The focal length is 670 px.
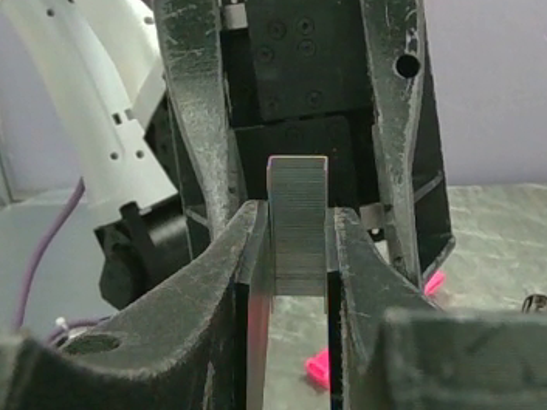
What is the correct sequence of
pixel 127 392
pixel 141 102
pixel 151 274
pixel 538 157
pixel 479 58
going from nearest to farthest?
pixel 127 392 → pixel 141 102 → pixel 151 274 → pixel 479 58 → pixel 538 157

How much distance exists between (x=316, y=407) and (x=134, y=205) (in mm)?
206

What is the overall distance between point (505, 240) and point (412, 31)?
20.95 inches

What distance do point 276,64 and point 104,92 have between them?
0.892ft

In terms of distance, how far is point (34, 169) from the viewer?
0.848 m

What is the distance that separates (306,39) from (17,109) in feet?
2.171

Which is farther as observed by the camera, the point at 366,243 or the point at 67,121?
the point at 67,121

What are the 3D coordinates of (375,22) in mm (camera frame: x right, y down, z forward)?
(33, -59, 211)

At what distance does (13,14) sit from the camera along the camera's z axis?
479 mm

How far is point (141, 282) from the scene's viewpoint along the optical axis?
48.6 centimetres

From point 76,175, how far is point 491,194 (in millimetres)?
504

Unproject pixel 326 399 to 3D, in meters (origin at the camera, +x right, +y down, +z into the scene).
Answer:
(0.042, 0.149, 0.532)

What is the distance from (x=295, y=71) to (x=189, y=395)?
18.0cm

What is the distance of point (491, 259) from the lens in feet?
2.190

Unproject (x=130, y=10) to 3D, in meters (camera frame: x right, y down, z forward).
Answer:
(-0.082, -0.113, 0.386)

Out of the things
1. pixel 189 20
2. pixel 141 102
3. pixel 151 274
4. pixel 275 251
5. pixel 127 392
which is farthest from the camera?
pixel 151 274

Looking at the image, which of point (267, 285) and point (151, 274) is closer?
point (267, 285)

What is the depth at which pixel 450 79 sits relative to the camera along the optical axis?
750mm

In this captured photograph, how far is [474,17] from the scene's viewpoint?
2.339ft

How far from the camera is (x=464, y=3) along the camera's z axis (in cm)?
70.5

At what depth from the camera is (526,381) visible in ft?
0.105

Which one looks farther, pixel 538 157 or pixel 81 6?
pixel 538 157

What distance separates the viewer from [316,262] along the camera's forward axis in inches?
5.85
